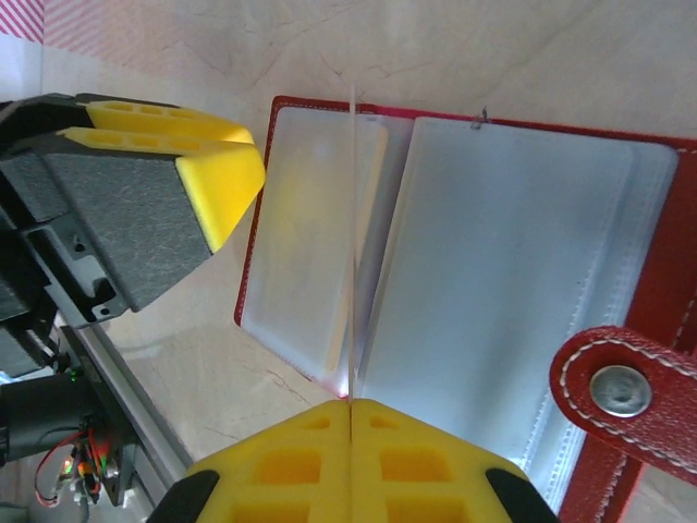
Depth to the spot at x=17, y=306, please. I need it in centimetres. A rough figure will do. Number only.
12
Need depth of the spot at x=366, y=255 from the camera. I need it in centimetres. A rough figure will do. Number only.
14
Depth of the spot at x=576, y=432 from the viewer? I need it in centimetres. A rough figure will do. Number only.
10
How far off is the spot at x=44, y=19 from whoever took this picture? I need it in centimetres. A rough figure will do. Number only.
48
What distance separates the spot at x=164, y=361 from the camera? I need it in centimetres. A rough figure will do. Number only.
28
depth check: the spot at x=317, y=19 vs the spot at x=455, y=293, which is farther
spot at x=317, y=19
